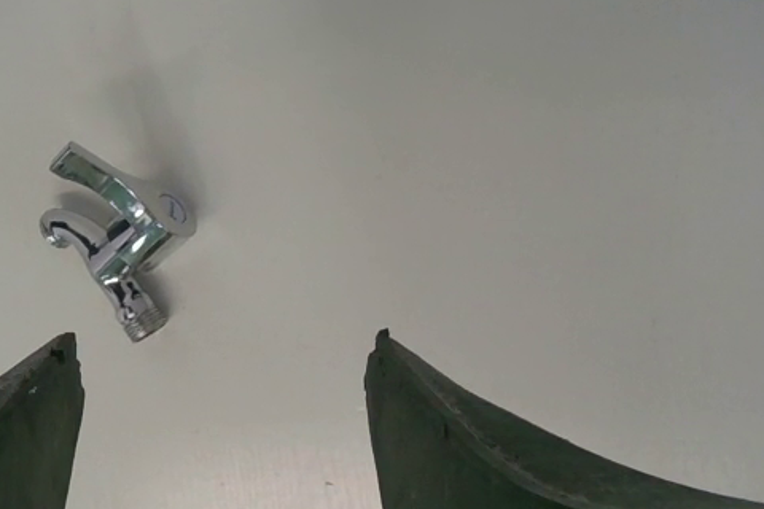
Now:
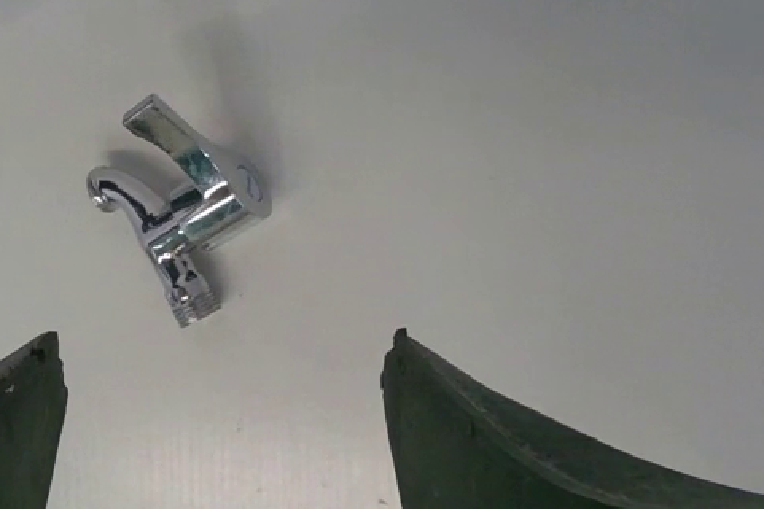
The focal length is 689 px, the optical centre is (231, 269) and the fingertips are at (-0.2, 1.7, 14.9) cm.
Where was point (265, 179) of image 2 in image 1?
[190, 202]
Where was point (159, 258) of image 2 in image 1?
[107, 282]
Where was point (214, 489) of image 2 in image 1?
[183, 486]
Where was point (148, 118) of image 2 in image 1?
[71, 163]
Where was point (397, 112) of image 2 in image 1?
[296, 129]
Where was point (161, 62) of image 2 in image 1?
[94, 112]
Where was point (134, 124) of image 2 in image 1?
[60, 169]
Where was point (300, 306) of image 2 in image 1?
[236, 313]
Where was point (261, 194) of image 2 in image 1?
[186, 216]
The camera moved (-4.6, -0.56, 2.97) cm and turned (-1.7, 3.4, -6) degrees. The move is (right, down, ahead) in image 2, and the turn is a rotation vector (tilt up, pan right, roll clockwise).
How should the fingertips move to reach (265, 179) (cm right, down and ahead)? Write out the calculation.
Match in image 1: (190, 202)
Lens distortion: small
With the camera's turn undone = (190, 202) rotated by (1.7, -3.4, 6) degrees = (157, 175)
Parallax in x = 157 − 265 = -108 px
Pixels from centre = 157 − 231 = -74 px
Depth = (focal length × move right − pixels from centre × move ahead) / parallax = (689 × (-4.6) − (-74) × 2.97) / (-108) = (-3169.4 − (-219.78)) / (-108) = -2949.62 / (-108) = 27.3 cm
Right of the camera = (x − centre x) × depth / focal length = (265 − 231) × 27.3 / 689 = 1.3 cm
Down from the camera = (y − centre y) × depth / focal length = (179 − 269) × 27.3 / 689 = -3.6 cm
Offset = (right, down, depth) − fingertips = (1.3, -3.6, 27.3) − (-0.2, 1.7, 14.9) = (1.5, -5.3, 12.4) cm
Between the fingers? no
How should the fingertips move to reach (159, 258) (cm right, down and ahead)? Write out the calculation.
Match in image 1: (107, 282)
Lens distortion: small
With the camera's turn undone = (107, 282) rotated by (1.7, -3.4, 6) degrees = (65, 246)
Parallax in x = 65 − 159 = -94 px
Pixels from centre = 65 − 231 = -166 px
Depth = (focal length × move right − pixels from centre × move ahead) / parallax = (689 × (-4.6) − (-166) × 2.97) / (-94) = (-3169.4 − (-493.02)) / (-94) = -2676.38 / (-94) = 28.5 cm
Right of the camera = (x − centre x) × depth / focal length = (159 − 231) × 28.5 / 689 = -3.0 cm
Down from the camera = (y − centre y) × depth / focal length = (258 − 269) × 28.5 / 689 = -0.5 cm
Offset = (right, down, depth) − fingertips = (-3.0, -0.5, 28.5) − (-0.2, 1.7, 14.9) = (-2.8, -2.2, 13.6) cm
Between the fingers? no
